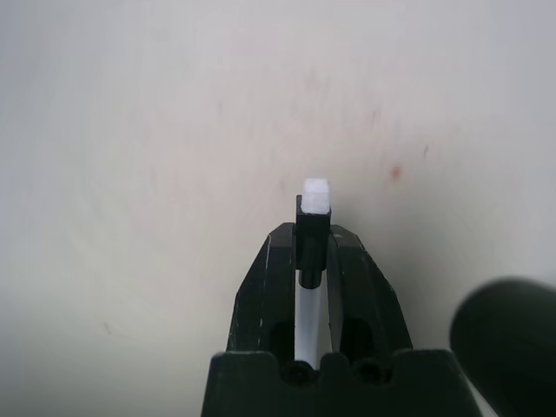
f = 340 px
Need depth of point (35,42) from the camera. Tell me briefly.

The distance between the lens and point (35,42) is 15.9 cm.

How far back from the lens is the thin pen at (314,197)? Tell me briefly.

The estimated depth of the thin pen at (314,197) from the camera is 11.7 cm.

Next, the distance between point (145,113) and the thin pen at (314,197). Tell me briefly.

Between point (145,113) and the thin pen at (314,197), the distance is 9.6 cm.

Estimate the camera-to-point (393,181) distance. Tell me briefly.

Point (393,181) sits 16.6 cm from the camera.

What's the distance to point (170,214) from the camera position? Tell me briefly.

From the viewpoint of this photo, point (170,214) is 16.6 cm away.

